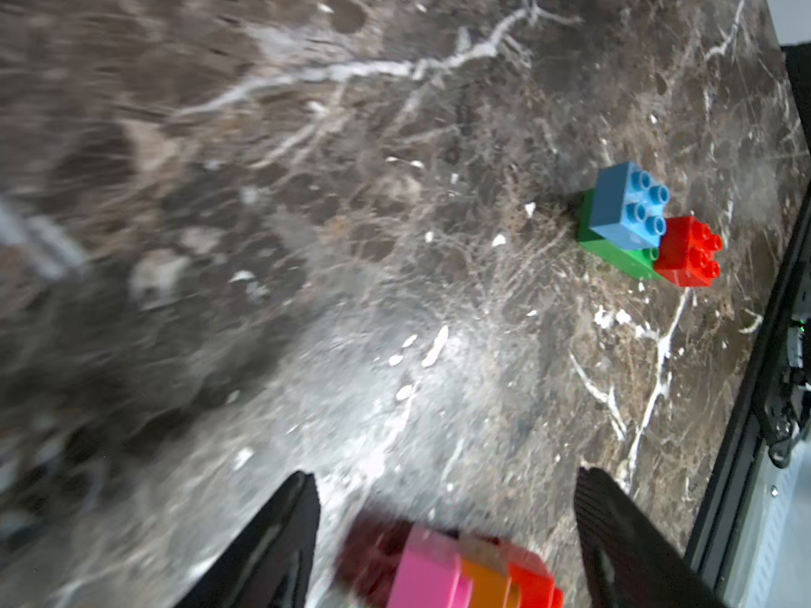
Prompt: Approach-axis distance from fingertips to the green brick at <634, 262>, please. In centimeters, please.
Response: 15.0 cm

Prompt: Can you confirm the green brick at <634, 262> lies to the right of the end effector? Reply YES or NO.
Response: YES

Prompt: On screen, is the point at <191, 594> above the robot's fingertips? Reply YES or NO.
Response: NO

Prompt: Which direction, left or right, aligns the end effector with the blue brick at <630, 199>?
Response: Right

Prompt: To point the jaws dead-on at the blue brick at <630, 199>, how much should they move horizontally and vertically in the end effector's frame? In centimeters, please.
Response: Right: 9.4 cm; up: 2.0 cm

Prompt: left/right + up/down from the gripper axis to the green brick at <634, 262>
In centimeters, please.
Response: Right: 11.5 cm; down: 2.4 cm

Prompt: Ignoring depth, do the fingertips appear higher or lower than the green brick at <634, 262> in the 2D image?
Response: Lower

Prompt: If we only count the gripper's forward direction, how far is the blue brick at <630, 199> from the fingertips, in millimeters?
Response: 129 mm

